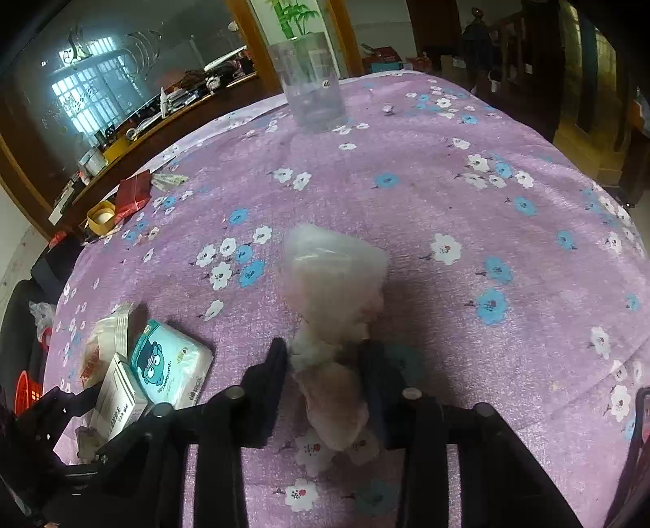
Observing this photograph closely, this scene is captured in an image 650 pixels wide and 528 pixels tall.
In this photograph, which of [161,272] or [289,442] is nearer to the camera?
[289,442]

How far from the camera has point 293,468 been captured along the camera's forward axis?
107mm

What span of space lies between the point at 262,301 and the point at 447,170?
0.669 ft

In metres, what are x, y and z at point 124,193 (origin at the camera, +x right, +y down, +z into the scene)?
(-0.408, -0.184, 0.377)

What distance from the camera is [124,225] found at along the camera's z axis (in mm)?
349

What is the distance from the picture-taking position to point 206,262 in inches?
8.55

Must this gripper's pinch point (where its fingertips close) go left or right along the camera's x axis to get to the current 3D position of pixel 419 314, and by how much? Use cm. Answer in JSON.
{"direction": "right", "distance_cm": 5.7}

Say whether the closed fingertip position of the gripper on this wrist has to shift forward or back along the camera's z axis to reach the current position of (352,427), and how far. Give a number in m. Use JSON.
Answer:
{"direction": "back", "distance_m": 0.034}

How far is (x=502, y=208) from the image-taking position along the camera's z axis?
16.0 centimetres

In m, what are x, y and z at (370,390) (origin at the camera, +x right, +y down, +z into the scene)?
(0.017, 0.038, 0.080)

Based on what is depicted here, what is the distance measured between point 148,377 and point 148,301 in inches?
4.01

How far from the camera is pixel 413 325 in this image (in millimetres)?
136

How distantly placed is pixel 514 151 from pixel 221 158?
0.416m

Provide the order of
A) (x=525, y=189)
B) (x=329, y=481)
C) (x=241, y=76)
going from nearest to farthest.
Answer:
(x=329, y=481)
(x=525, y=189)
(x=241, y=76)

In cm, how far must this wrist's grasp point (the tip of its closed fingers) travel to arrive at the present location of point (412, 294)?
6.5

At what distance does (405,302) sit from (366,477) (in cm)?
10.4

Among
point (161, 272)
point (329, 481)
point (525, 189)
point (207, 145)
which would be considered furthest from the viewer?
point (207, 145)

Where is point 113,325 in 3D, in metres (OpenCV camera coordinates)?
(-0.187, 0.040, 0.164)

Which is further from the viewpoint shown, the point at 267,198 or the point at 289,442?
the point at 267,198

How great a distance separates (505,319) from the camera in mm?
118

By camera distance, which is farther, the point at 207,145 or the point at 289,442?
the point at 207,145

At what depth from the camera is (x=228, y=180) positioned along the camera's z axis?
0.293m

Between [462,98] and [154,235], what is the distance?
1.698ft

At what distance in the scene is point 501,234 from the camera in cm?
14.8

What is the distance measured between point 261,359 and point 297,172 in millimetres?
202

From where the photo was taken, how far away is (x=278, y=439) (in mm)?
119

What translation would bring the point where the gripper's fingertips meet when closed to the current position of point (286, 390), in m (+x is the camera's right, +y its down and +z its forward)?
(-0.021, 0.027, 0.005)
